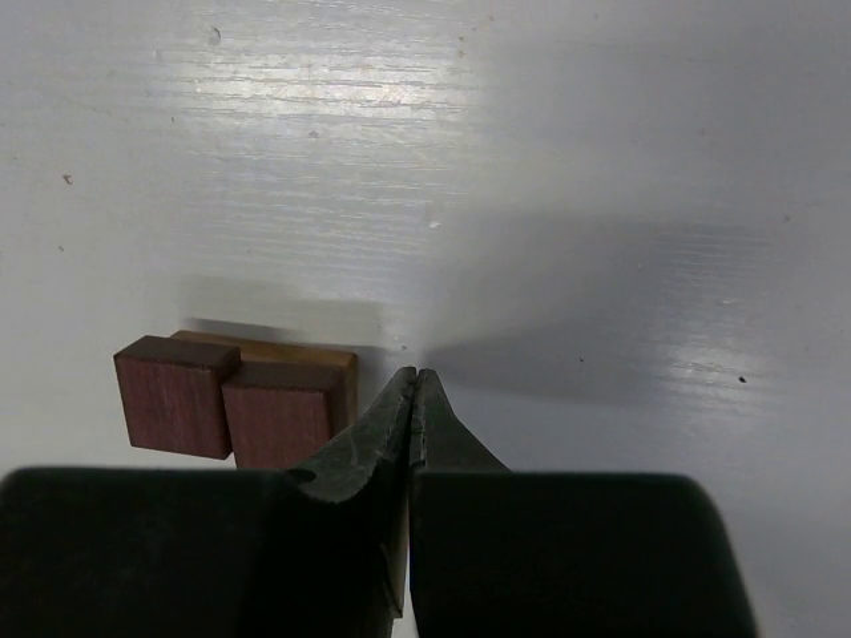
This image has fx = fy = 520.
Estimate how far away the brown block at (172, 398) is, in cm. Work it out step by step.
True size: about 3.1 cm
Edge pixels: (167, 451), (179, 340)
Apparent size = sqrt((179 - 167)^2 + (451 - 340)^2) = 112 px
Distance from the camera = focal length * true size / apparent size = 520 * 3.1 / 112 = 14.4 cm
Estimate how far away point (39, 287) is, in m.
0.168
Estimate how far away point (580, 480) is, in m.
0.033
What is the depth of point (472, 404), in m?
0.160
